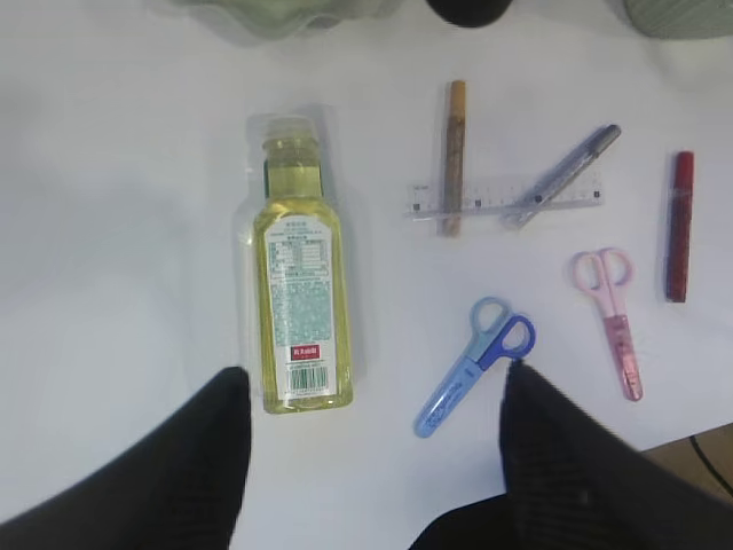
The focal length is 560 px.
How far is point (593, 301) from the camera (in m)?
0.457
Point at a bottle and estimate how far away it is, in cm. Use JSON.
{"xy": [299, 297], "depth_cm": 36.2}
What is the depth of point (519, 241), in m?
0.455
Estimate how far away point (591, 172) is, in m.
0.470
